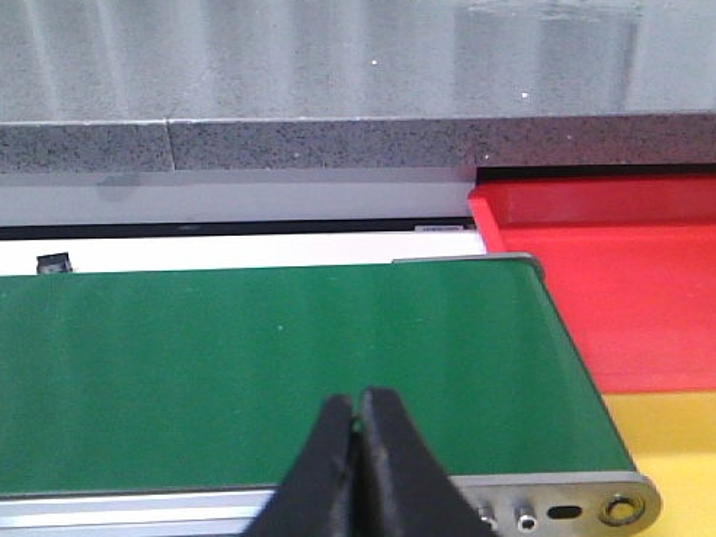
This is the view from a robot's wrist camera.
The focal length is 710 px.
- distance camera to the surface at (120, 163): 51.7cm
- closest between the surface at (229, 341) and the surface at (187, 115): The surface at (229, 341)
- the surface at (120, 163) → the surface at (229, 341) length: 25.4cm
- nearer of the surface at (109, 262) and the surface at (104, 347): The surface at (104, 347)
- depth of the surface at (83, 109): 52.8cm
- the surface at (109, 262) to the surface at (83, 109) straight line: 11.4cm
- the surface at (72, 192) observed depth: 54.2cm
